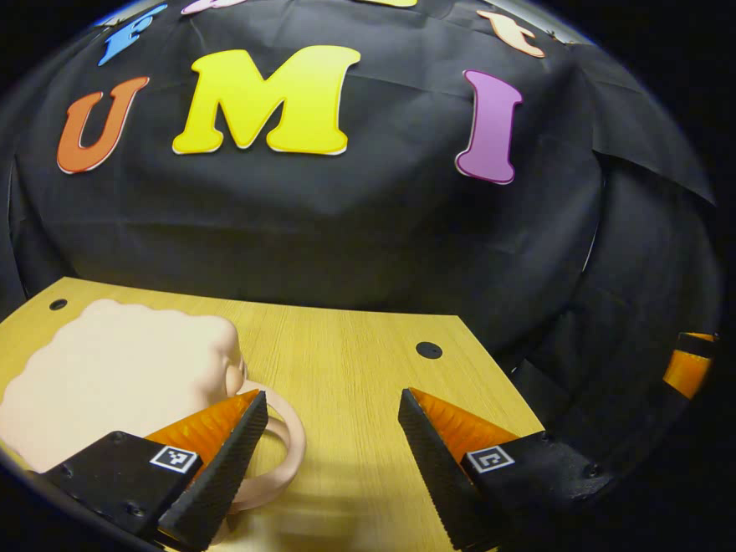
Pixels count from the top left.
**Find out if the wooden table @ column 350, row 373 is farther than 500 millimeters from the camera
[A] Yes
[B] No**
B

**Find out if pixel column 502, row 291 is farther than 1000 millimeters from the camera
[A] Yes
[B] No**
B

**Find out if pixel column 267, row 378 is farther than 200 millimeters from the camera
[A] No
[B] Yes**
B

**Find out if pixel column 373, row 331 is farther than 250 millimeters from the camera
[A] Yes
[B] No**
A

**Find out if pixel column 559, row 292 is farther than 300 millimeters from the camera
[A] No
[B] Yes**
B

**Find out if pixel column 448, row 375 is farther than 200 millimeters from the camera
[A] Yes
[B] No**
A

